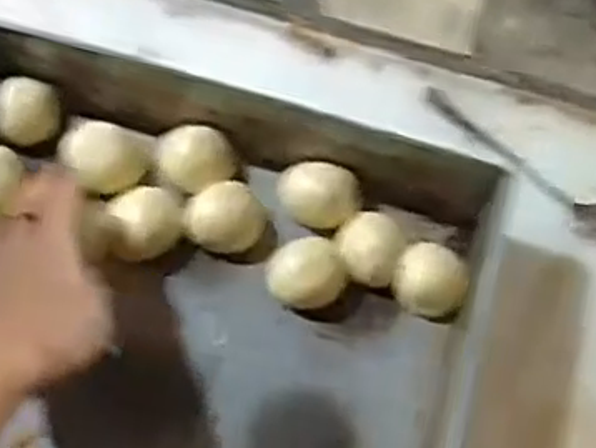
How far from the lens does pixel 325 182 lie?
0.712 metres

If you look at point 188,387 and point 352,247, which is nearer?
point 188,387

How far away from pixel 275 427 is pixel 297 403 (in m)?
0.022

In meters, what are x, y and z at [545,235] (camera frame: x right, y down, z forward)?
(0.183, 0.009, 0.741)

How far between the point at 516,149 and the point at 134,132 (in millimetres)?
295

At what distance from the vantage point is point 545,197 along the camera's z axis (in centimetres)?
75.6

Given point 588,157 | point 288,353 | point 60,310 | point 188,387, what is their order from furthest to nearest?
point 588,157 > point 288,353 > point 188,387 > point 60,310

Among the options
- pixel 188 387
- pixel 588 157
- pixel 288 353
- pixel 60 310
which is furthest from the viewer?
pixel 588 157

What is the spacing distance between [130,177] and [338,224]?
0.155 metres

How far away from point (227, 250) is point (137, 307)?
8.0 cm

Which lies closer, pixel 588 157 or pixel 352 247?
pixel 352 247

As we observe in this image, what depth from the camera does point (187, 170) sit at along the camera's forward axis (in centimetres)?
72.8

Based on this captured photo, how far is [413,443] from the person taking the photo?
0.634 meters

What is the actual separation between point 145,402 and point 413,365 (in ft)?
0.600

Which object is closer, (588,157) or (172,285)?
(172,285)

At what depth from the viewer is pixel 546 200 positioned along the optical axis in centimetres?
75.5

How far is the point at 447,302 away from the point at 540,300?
6.2cm

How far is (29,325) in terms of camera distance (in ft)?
1.712

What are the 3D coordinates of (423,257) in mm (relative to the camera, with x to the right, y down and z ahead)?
(88, 24, 695)

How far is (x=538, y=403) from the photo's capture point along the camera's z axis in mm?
664

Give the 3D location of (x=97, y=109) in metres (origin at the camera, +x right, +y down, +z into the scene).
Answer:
(-0.151, -0.086, 0.735)

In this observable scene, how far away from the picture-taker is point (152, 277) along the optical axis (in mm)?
685

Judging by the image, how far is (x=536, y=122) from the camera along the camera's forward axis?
78.3 centimetres
